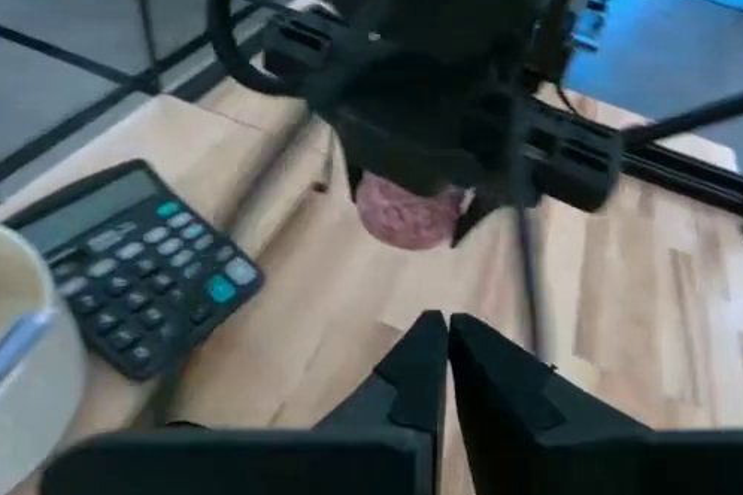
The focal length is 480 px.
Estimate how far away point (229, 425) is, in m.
0.364
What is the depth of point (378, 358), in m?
0.433
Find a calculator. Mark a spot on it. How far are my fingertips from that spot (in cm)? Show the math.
Where the fingertips would meet: at (452, 337), depth: about 11.0 cm
Calculator: at (136, 264), depth: about 34.7 cm
Forward = object depth - fingertip depth = 34.7 - 11.0 = 23.7 cm
Right of the fingertips: about -20.6 cm
Down from the fingertips: about -1.1 cm
Straight-line distance = sqrt(forward^2 + right^2 + down^2) = sqrt(23.7^2 + (-20.6)^2 + (-1.1)^2) = 31.4 cm
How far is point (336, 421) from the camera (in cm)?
6.1
